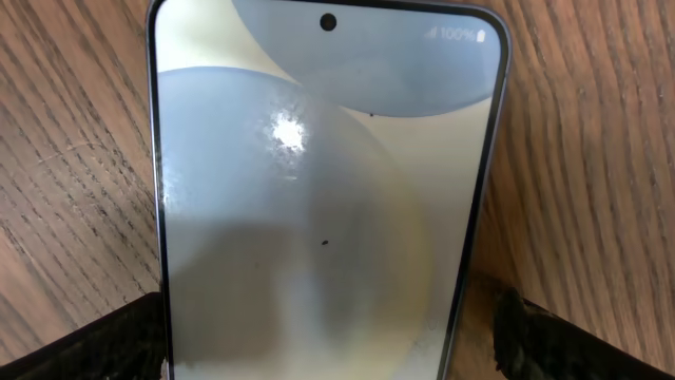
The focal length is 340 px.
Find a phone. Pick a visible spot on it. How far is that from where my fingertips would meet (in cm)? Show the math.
Where the fingertips would meet: at (335, 311), depth ~ 9.5 cm
Phone: at (327, 100), depth ~ 7.8 cm
Ahead = object depth - fingertip depth = 7.8 - 9.5 = -1.7 cm
Right of the fingertips ~ -0.2 cm
Down from the fingertips ~ -5.4 cm
Total distance = sqrt(ahead**2 + right**2 + down**2) = sqrt((-1.7)**2 + (-0.2)**2 + (-5.4)**2) = 5.7 cm
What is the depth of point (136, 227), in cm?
9.3
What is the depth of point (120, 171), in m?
0.09
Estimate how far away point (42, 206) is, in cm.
9.1
